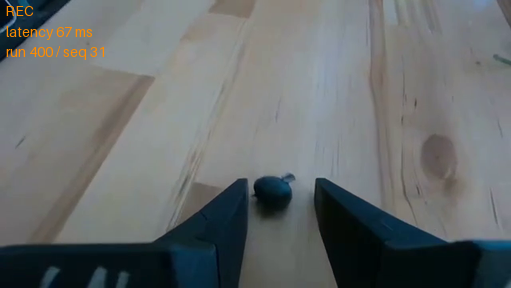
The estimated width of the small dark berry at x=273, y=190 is 15 mm.
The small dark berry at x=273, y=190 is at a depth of 103 mm.
